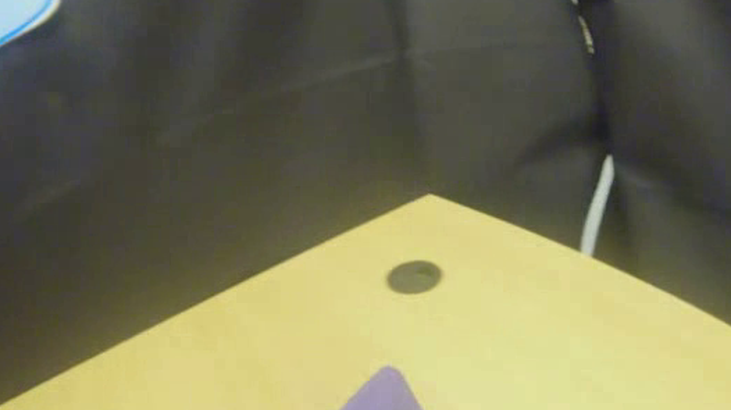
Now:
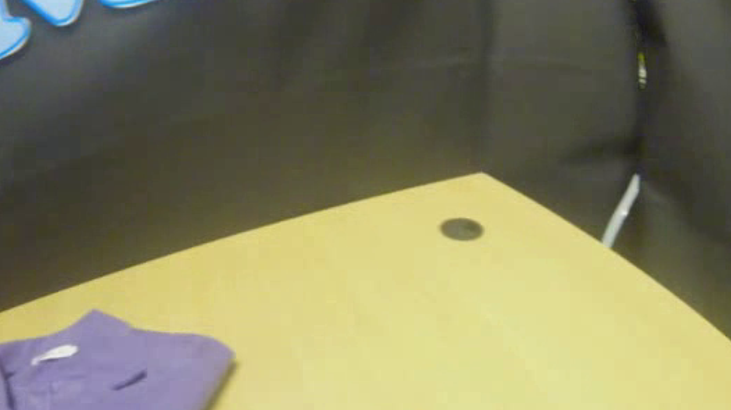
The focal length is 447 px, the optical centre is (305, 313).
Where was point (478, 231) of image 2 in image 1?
[435, 274]
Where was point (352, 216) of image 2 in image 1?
[278, 280]
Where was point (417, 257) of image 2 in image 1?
[366, 325]
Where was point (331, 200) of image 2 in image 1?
[250, 264]
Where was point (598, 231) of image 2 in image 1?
[575, 238]
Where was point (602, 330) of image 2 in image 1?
[624, 390]
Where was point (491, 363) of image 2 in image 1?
out of view
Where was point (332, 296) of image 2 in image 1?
[260, 403]
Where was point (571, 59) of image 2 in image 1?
[504, 37]
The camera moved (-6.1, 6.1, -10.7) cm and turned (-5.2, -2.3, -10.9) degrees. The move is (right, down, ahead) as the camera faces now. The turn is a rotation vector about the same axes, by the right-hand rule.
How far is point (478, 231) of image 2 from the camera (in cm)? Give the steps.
Same point in image 1: (435, 274)
Lens distortion: too large to triangulate
Estimated depth ≈ 51.5 cm
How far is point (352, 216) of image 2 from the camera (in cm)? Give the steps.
Same point in image 1: (278, 280)
Lens distortion: too large to triangulate
Estimated depth ≈ 58.9 cm
